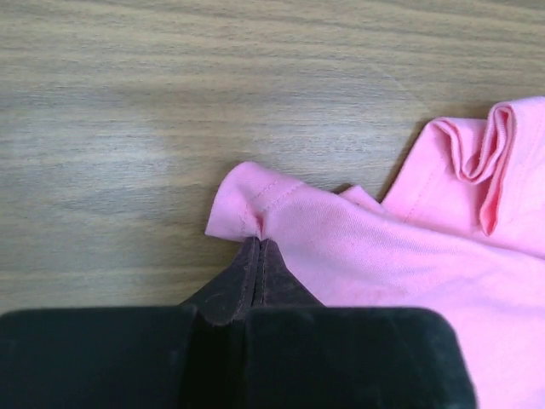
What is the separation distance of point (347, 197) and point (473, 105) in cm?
8.0

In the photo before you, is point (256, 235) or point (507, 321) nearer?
point (256, 235)

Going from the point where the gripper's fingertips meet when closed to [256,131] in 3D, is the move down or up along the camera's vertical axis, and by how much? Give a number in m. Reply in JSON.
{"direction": "up", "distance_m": 0.049}

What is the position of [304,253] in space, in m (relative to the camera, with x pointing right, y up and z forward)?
(0.013, -0.020, 0.148)

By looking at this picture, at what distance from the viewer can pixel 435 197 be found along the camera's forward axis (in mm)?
162

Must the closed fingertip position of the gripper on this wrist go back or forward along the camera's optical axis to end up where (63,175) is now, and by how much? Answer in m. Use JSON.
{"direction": "back", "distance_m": 0.020}

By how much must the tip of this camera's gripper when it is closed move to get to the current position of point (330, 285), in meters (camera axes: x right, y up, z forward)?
(0.032, -0.019, 0.006)

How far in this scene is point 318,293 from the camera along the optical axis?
0.156m

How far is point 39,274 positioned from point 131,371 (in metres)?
0.133

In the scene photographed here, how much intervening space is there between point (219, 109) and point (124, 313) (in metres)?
0.115

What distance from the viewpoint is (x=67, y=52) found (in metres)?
0.121

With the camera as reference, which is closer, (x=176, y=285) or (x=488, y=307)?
(x=176, y=285)

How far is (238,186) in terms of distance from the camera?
140 millimetres

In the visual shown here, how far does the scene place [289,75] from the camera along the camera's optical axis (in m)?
0.140

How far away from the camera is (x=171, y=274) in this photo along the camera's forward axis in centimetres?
14.6

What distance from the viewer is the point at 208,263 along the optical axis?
0.149 m

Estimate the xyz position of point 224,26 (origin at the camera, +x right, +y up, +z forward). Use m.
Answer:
(-0.020, 0.072, 0.131)

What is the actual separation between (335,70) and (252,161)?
2.11 inches

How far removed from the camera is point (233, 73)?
135 millimetres

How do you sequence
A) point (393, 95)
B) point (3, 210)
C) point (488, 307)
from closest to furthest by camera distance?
1. point (3, 210)
2. point (393, 95)
3. point (488, 307)

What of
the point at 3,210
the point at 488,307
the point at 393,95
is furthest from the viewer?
the point at 488,307

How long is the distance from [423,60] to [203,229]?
0.414ft

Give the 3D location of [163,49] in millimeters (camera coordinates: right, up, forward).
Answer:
(-43, 62, 128)

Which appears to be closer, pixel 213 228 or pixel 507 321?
pixel 213 228

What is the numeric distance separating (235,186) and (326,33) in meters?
0.075

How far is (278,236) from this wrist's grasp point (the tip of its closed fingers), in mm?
10

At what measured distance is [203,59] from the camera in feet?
0.433
